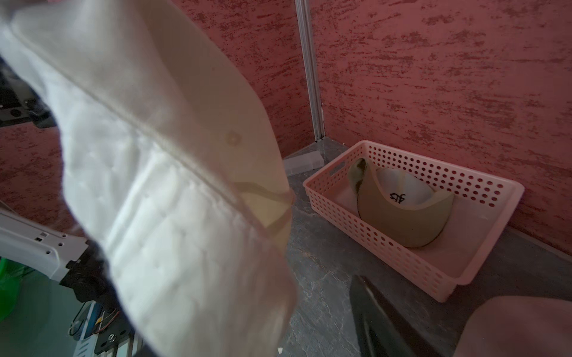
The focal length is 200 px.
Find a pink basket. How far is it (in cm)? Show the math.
Location: (489, 197)
Edge pixels: (350, 148), (490, 250)
Apparent size = √((490 − 350)² + (250 − 148)²) = 173 px
Real size ≈ 35.5 cm
Depth = focal length × real size / apparent size = 200 × 35.5 / 173 = 41.0 cm
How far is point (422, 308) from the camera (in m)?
0.33
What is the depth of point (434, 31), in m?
0.39
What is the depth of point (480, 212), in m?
0.42
